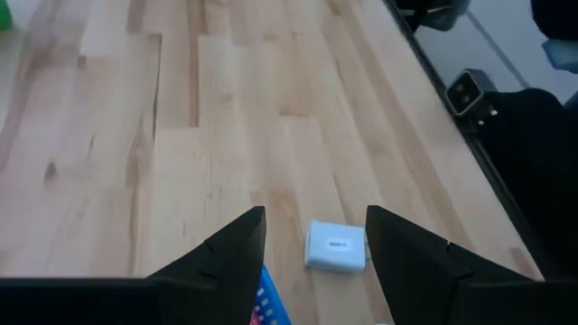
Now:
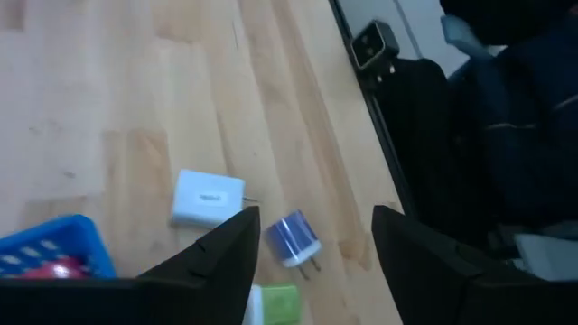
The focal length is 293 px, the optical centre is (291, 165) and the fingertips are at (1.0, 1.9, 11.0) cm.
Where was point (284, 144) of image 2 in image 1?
[393, 192]
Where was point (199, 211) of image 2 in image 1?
[329, 256]
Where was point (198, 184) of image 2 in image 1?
[326, 233]
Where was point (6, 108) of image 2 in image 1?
[193, 181]
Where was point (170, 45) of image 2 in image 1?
[291, 120]
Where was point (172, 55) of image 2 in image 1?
[293, 128]
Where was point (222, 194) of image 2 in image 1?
[347, 241]
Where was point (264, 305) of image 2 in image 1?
out of view
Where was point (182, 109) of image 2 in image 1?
[305, 170]
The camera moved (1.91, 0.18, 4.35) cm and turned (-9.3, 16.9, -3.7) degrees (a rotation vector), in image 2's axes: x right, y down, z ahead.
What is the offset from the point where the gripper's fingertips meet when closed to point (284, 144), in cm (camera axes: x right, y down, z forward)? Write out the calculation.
Match in image 1: (393, 192)
Lens distortion: small
Corrected for the turn = (393, 192) rotated by (9.3, -16.9, 3.7) degrees = (302, 147)
Disparity in x = 302 - 284 = 18 px
Pixels from centre = 302 - 291 = 11 px
Depth = (focal length * move right - pixels from centre * move ahead) / disparity = (293 * 1.91 - 11 * 4.35) / 18 = (559.63 - 47.85) / 18 = 511.78 / 18 = 28.4 cm
Right of the camera = (x - centre x) * depth / focal length = (284 - 291) * 28.4 / 293 = -0.7 cm
Down from the camera = (y - centre y) * depth / focal length = (144 - 165) * 28.4 / 293 = -2.0 cm
Offset = (right, down, depth) - fingertips = (-0.7, -2.0, 28.4) - (1.0, 1.9, 11.0) = (-1.7, -3.9, 17.4) cm
Between the fingers? no
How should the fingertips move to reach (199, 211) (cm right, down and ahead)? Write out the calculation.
Match in image 1: (329, 256)
Lens distortion: small
Corrected for the turn = (329, 256) rotated by (9.3, -16.9, 3.7) degrees = (238, 206)
Disparity in x = 238 - 199 = 39 px
Pixels from centre = 238 - 291 = -53 px
Depth = (focal length * move right - pixels from centre * move ahead) / disparity = (293 * 1.91 - (-53) * 4.35) / 39 = (559.63 - (-230.55)) / 39 = 790.18 / 39 = 20.3 cm
Right of the camera = (x - centre x) * depth / focal length = (199 - 291) * 20.3 / 293 = -6.4 cm
Down from the camera = (y - centre y) * depth / focal length = (211 - 165) * 20.3 / 293 = 3.2 cm
Offset = (right, down, depth) - fingertips = (-6.4, 3.2, 20.3) - (1.0, 1.9, 11.0) = (-7.4, 1.3, 9.3) cm
Between the fingers? no
